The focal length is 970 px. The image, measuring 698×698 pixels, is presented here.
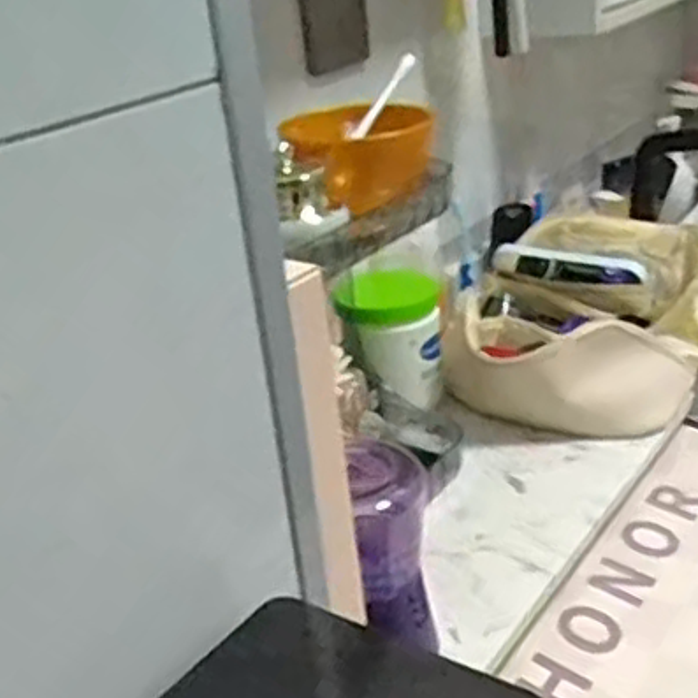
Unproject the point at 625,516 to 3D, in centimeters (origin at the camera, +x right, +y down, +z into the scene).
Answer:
(21.1, 12.8, 73.8)

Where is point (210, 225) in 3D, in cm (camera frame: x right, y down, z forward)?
(-4.8, -4.2, 33.9)

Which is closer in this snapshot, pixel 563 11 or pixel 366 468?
pixel 366 468

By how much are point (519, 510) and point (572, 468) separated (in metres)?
0.067

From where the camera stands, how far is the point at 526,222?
3.309 ft

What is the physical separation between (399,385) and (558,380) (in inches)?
5.09

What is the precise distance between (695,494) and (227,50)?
57.2cm

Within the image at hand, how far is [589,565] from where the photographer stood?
697mm

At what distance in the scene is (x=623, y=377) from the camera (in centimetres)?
76.7

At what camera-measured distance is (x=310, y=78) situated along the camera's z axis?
0.776 metres

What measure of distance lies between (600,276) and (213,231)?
59.5 cm

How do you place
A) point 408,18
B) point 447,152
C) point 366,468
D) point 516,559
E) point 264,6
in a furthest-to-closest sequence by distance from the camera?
point 447,152 > point 408,18 > point 264,6 > point 516,559 > point 366,468

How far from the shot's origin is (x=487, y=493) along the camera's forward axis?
28.76 inches

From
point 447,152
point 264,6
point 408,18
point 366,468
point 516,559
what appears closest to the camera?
point 366,468

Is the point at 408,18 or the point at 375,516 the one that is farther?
the point at 408,18

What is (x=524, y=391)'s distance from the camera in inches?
30.01

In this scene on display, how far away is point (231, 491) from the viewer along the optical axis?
36.4 cm

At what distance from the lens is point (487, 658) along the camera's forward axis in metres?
0.582

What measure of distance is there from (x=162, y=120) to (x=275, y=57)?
1.527 feet

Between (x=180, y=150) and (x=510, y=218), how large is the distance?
71.9 cm

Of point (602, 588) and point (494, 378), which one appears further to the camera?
point (494, 378)

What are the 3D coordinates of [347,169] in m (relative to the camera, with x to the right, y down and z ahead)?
(-0.001, -0.114, 0.624)

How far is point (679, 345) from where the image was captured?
2.605ft
